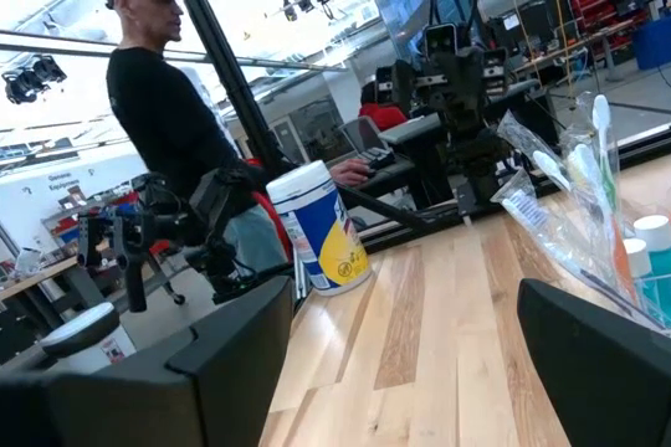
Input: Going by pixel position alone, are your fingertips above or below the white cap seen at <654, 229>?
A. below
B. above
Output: A. below
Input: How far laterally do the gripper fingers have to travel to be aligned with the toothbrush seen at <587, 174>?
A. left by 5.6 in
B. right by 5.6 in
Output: B. right by 5.6 in
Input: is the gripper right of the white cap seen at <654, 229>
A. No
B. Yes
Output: A. No
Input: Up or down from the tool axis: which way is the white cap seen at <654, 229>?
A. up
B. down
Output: B. down
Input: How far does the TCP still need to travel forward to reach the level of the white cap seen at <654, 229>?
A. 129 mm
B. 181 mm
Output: B. 181 mm
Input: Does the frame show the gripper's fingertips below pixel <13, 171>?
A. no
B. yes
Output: B. yes
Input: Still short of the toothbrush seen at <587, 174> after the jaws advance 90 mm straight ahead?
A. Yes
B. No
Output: A. Yes
